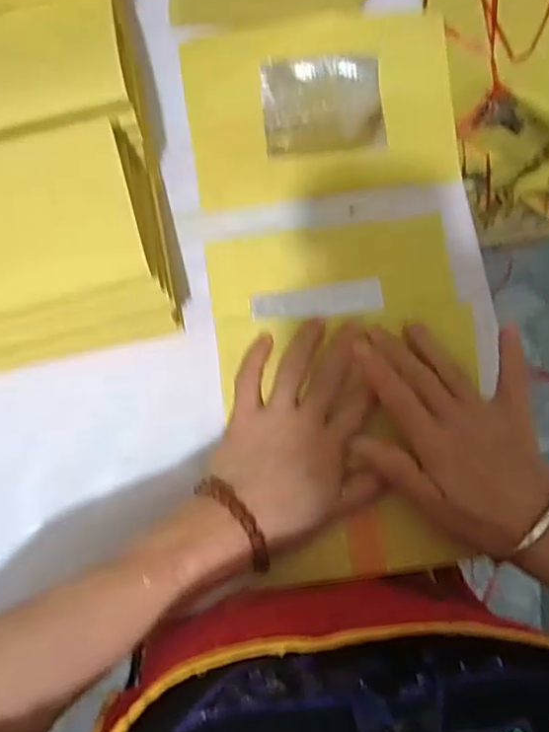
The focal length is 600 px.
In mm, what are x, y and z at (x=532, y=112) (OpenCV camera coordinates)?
(393, -386, 902)

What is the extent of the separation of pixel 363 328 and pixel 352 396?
49 mm

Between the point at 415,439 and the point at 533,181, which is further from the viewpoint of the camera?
the point at 533,181

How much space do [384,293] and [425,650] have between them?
0.225 meters

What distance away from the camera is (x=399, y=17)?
1.703ft

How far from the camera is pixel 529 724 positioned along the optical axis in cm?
20.9

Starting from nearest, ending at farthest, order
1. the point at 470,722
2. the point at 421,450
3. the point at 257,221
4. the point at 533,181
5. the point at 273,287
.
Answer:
1. the point at 470,722
2. the point at 421,450
3. the point at 273,287
4. the point at 257,221
5. the point at 533,181

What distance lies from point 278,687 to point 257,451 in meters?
0.150

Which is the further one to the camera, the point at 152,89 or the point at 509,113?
the point at 509,113

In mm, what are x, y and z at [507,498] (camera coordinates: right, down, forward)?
(127, 73, 327)

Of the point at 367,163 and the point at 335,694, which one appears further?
the point at 367,163

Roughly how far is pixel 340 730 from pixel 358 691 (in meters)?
0.016

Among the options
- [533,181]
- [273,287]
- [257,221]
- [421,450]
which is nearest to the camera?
[421,450]

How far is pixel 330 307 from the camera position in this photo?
39.4cm

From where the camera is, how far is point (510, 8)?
0.878m

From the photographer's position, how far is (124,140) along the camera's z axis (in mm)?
427

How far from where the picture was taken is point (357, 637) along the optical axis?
0.240 m

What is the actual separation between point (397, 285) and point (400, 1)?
1.108 feet

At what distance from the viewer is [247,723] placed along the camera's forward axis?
210mm

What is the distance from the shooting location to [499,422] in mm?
350

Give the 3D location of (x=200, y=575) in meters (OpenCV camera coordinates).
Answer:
(-0.040, 0.113, 0.323)

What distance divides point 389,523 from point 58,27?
40.8 cm

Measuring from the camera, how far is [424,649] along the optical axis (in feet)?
0.774
